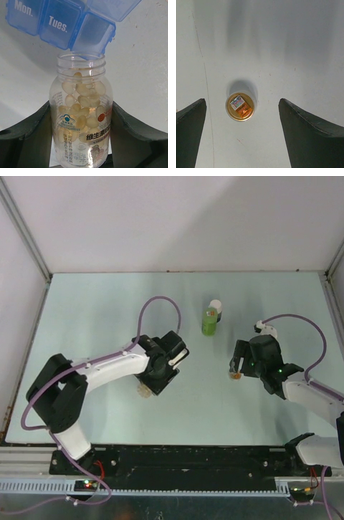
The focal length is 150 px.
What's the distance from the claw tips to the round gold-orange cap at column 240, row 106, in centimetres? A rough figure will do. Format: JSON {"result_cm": 4}
